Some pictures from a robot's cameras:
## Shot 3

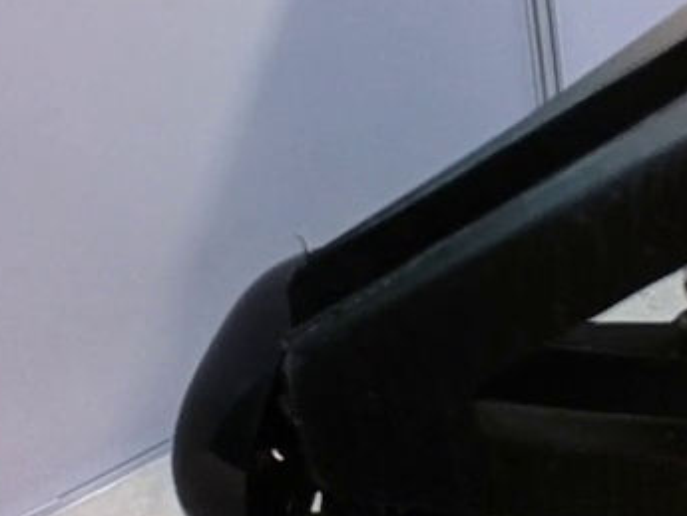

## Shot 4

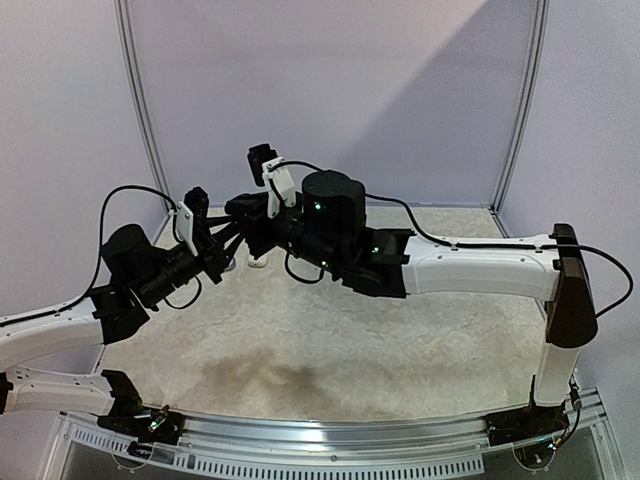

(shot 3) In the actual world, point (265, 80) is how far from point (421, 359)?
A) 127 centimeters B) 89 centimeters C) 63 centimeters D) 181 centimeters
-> C)
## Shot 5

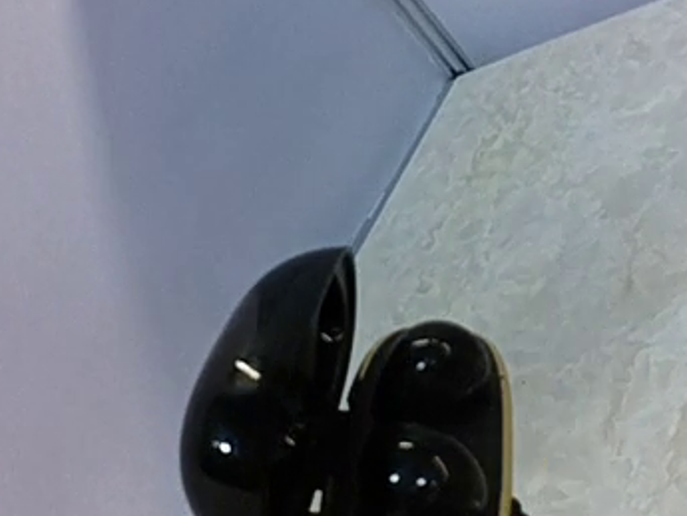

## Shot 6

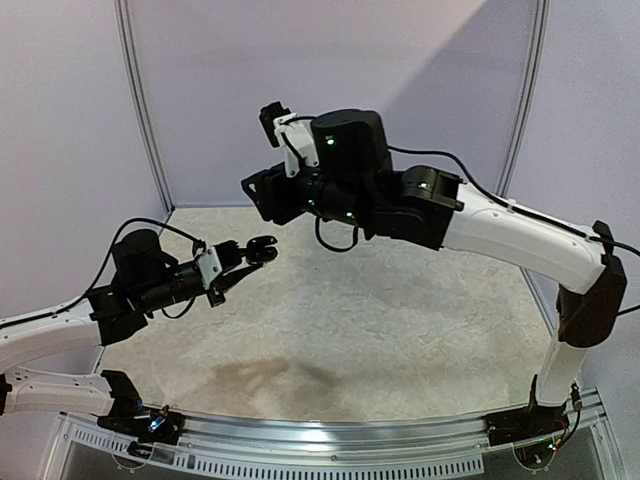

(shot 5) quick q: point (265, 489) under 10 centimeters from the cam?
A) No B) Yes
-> B)
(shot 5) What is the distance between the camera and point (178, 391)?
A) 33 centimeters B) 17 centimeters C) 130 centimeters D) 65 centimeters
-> D)
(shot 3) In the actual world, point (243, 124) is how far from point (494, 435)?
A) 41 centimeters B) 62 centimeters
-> B)
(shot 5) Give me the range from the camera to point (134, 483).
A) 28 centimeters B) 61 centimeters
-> B)
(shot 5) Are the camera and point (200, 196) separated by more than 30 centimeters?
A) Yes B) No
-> A)
